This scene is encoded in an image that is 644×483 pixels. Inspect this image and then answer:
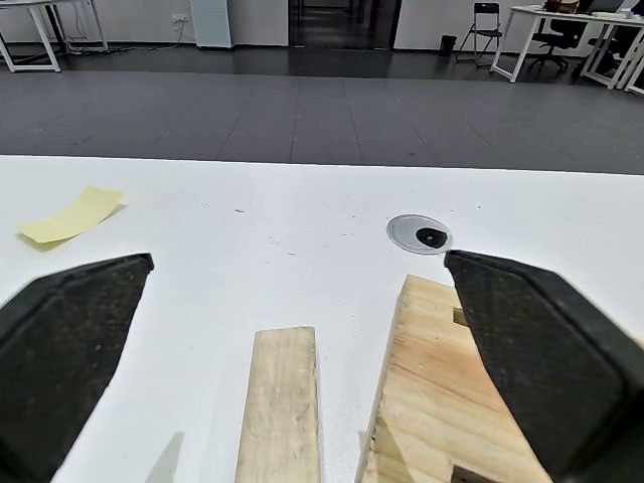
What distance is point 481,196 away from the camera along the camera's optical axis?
0.36 meters

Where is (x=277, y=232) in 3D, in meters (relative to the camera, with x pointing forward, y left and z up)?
(0.299, 0.039, 0.019)

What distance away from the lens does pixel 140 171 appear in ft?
1.27

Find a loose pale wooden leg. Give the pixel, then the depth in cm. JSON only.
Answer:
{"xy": [280, 404], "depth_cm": 15.7}

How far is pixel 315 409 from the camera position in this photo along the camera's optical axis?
15.6cm

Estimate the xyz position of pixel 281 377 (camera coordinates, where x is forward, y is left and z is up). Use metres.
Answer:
(0.168, 0.020, -0.070)

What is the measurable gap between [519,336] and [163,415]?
179mm

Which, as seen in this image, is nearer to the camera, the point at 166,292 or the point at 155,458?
the point at 155,458

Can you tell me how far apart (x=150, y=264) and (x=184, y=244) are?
0.20 meters

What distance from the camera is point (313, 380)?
0.17 metres

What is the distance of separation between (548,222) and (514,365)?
33.5 cm

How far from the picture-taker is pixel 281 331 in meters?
0.19

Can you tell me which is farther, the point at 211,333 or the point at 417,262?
the point at 417,262

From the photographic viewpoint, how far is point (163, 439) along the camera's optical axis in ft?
0.52

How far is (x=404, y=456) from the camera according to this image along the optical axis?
0.14 meters

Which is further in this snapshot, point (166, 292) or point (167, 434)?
point (166, 292)

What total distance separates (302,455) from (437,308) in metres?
0.12

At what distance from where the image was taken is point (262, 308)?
227mm
